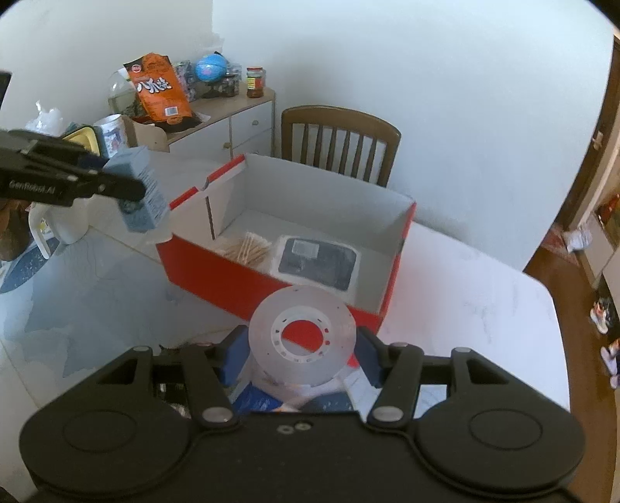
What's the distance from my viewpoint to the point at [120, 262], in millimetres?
394 mm.
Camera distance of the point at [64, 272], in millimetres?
366 mm.
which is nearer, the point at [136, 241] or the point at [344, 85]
The point at [136, 241].
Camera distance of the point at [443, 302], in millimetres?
380 mm.
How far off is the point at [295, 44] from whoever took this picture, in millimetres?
882 mm.
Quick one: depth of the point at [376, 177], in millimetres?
1073 mm.
